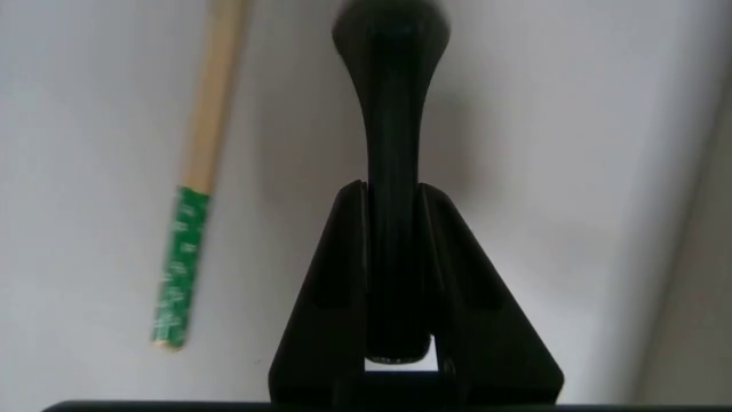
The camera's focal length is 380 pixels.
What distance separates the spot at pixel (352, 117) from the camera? 16.0 centimetres
